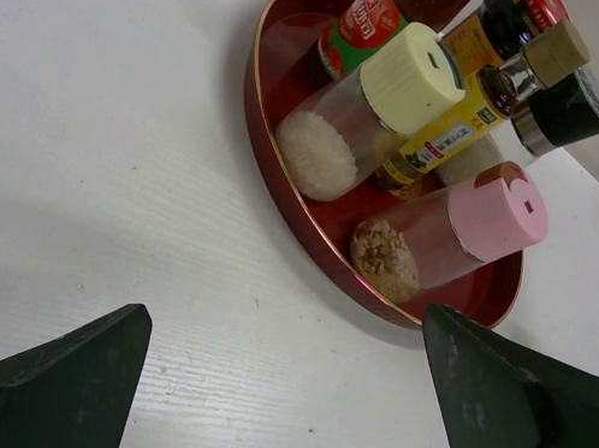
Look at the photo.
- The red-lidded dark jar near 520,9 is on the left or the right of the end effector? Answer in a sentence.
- Compared with the jaws, the red-lidded dark jar near 520,9 is off to the right.
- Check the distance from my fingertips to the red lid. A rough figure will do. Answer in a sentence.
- Distance from the claw tips to the red lid is estimated at 12 in.
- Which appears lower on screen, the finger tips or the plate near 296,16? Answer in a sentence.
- In the shot, the finger tips appear lower than the plate near 296,16.
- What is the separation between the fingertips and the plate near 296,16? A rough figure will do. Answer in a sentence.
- The Euclidean distance from the gripper fingertips to the plate is 12 in.
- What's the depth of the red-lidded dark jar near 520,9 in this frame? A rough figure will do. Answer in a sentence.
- The range from the camera to the red-lidded dark jar near 520,9 is 13 in.
